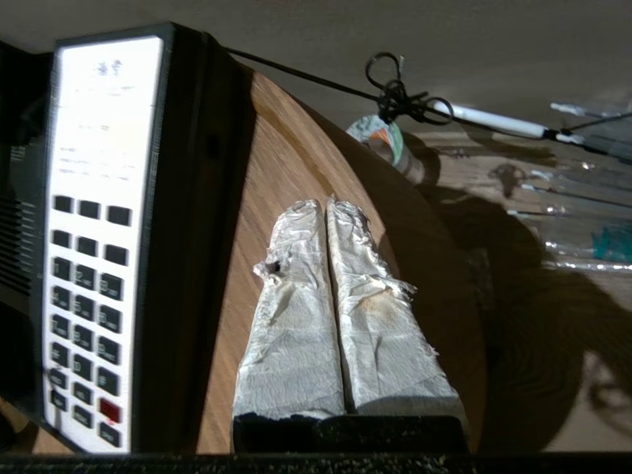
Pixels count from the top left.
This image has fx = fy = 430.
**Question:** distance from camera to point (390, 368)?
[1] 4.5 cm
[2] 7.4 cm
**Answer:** [2]

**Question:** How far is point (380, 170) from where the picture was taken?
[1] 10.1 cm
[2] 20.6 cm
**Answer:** [2]

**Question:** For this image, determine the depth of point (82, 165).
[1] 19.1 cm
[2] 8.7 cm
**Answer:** [1]

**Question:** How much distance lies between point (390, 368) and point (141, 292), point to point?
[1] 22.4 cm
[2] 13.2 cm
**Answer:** [2]

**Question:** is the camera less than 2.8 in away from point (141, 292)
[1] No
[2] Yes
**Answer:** [1]

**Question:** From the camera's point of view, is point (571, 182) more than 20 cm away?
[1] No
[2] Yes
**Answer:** [2]

